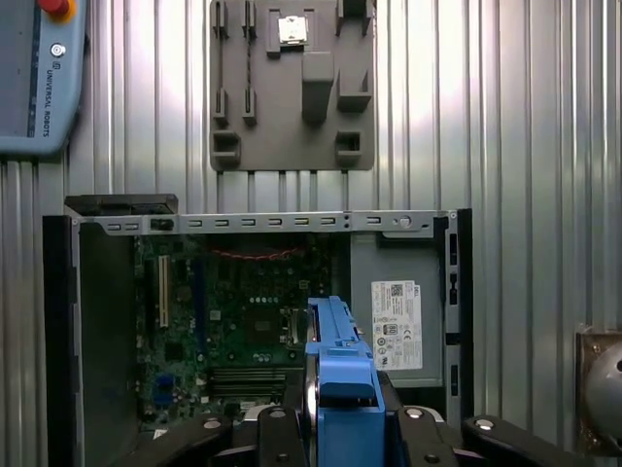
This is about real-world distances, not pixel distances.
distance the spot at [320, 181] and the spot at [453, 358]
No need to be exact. 26 centimetres
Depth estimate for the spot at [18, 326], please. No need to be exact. 49 centimetres
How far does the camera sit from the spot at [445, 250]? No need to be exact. 32 centimetres
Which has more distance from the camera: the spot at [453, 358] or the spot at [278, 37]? The spot at [278, 37]
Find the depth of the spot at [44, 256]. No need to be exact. 31 centimetres
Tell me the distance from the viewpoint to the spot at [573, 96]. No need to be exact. 50 centimetres
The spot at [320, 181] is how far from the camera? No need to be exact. 49 centimetres
